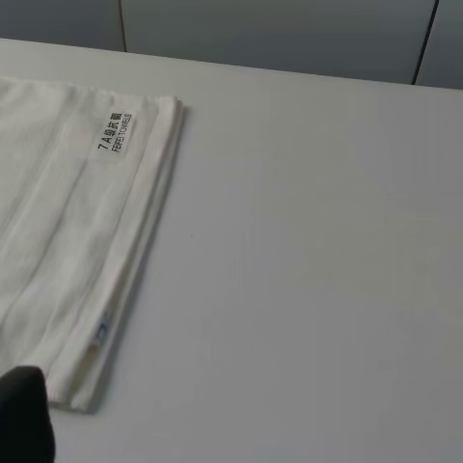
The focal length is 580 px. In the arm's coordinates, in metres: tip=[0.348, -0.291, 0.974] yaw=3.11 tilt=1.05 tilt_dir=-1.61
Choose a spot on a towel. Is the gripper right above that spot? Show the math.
Towel: at (33, 222)
Spot straight below the gripper: below the picture
Gap right in the picture ≈ -0.179 m
Gap up in the picture ≈ 0.256 m
Picture right, in the arm's axes = (cos(yaw), sin(yaw)) = (cos(3.11), sin(3.11)) = (-1.000, 0.032)
Picture up, in the arm's axes = (-sin(yaw), cos(yaw)) = (-0.032, -1.000)
Move = gap right * picture right + gap up * picture up = -0.179 * (-1.000, 0.032) + 0.256 * (-0.032, -1.000) = (0.171, -0.262) m
Goal = tip + move = (0.348, -0.291) + (0.171, -0.262) = (0.519, -0.553) m
Length of the move = sqrt(0.171^2 + (-0.262)^2) = 0.313 m
Lined up (within 0.02 m)? 0.313 >= 0.02, so no
